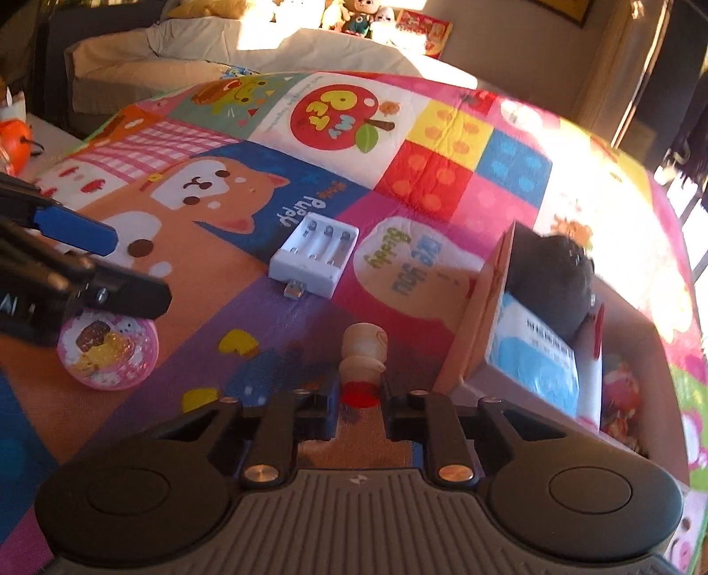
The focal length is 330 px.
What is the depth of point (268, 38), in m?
1.218
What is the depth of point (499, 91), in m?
1.074
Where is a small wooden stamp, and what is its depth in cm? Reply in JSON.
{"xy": [363, 354], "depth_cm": 14.2}
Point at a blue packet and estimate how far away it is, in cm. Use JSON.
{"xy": [536, 358], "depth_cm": 18.2}
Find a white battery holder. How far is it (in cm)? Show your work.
Location: (317, 254)
Opposite edges: (285, 240), (344, 267)
Size in pixels = √((344 − 285)² + (267 − 240)²) = 65 px
Real size ≈ 5.0 cm
Distance from the camera = focal length × real size / size in pixels = 330 × 5.0 / 65 = 25.4 cm
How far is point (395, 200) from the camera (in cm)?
38.2
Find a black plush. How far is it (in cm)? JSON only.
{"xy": [553, 274], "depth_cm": 21.8}
